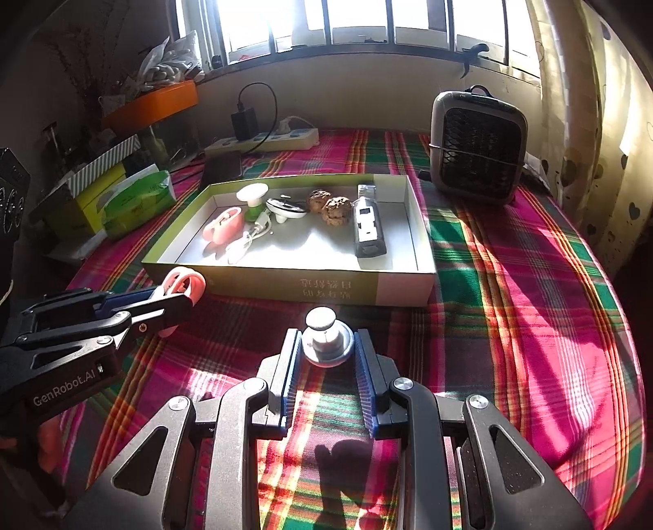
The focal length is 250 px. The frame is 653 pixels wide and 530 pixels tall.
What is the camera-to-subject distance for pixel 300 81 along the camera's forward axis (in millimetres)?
462

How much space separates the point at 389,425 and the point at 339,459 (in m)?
0.07

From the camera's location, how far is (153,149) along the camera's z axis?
1.485ft

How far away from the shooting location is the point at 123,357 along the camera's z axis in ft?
0.26

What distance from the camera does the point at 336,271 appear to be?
0.16 m

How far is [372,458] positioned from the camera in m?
0.11

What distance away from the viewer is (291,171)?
36.4cm

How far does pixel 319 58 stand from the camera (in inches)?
16.32

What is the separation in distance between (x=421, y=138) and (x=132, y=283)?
576mm

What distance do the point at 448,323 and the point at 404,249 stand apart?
8.0 centimetres

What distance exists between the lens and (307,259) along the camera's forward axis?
0.718ft

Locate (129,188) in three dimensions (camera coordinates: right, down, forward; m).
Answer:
(-0.315, -0.136, 0.297)

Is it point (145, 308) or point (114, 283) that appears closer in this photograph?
point (145, 308)

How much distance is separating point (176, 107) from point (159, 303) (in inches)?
23.08

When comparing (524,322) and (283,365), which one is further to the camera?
(524,322)

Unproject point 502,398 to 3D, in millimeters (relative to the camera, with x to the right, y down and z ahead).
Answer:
(114, 80, 117)

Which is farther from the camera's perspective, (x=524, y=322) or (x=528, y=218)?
(x=528, y=218)
